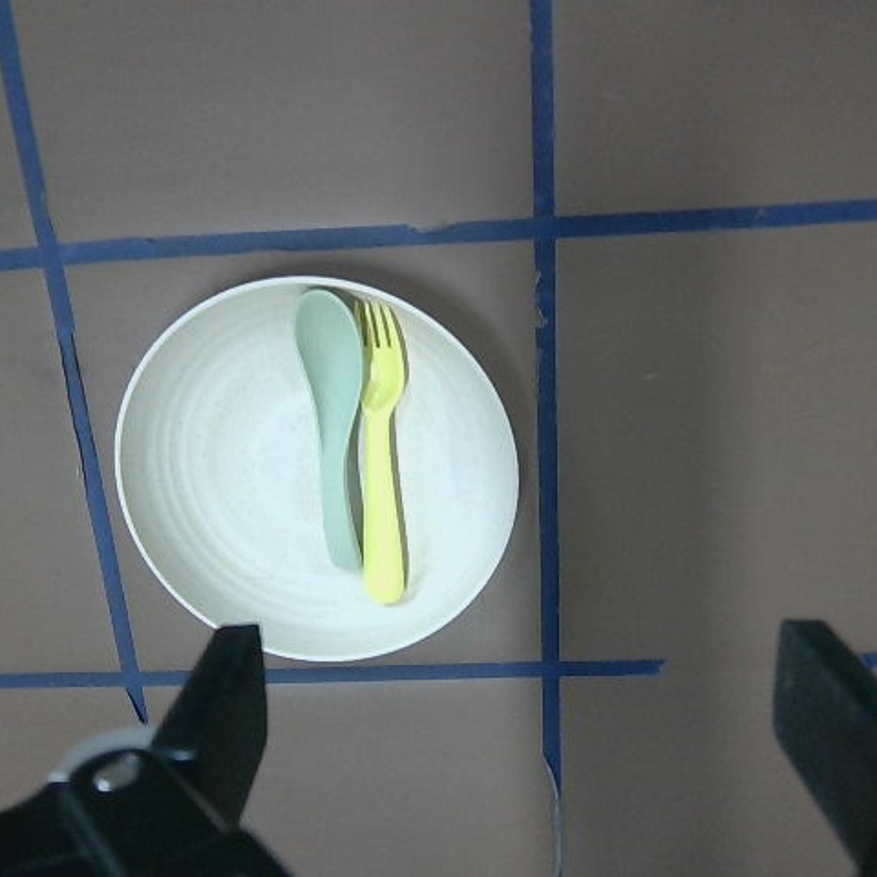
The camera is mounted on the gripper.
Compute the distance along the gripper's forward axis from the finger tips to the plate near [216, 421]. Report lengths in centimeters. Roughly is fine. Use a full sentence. Only counting the approach direction, the plate is forward of the fingertip plane by 28 cm.
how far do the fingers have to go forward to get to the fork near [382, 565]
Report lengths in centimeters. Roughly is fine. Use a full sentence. The approach depth from the fingertips to the fork is about 27 cm.
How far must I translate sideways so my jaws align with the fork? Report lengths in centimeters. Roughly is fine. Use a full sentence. To line the gripper up with the fork, it needs to move 6 cm to the left.
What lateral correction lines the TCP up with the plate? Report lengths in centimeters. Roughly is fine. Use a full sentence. Centering the tool tip on the plate calls for a sideways translation of 14 cm to the left.
